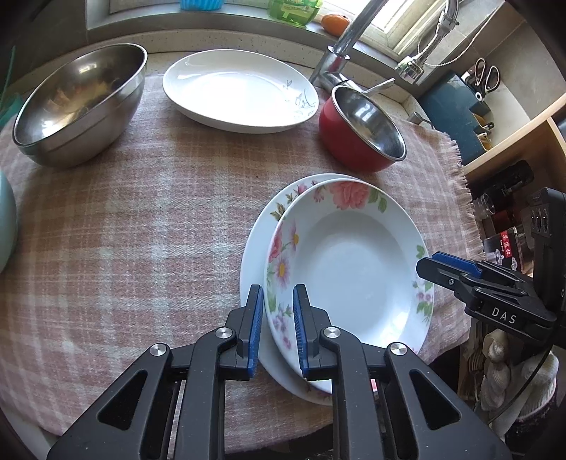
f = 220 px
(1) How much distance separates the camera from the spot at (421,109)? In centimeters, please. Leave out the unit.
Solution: 41.4
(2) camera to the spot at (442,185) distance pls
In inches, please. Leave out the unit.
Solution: 13.0
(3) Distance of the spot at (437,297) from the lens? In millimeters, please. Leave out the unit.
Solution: 242
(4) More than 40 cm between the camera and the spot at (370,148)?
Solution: no
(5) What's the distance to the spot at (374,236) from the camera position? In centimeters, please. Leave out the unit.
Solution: 19.7
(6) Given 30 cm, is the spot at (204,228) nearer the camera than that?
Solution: yes
